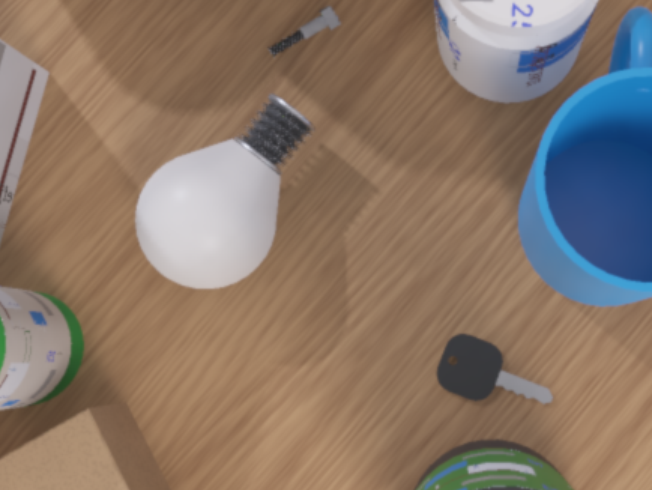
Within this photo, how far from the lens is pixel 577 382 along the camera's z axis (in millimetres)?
422

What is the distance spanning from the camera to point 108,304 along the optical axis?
0.455 metres

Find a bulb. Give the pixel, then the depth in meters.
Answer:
(220, 202), 0.396 meters

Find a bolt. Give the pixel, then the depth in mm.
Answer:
(307,30), 449 mm

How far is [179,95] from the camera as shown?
0.462 metres

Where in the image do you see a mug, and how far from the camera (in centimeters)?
(640,181), 42.3 centimeters

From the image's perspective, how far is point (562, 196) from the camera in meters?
0.428

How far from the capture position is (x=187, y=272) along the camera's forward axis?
1.328 feet

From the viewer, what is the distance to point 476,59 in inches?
15.08

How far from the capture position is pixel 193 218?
1.293 feet
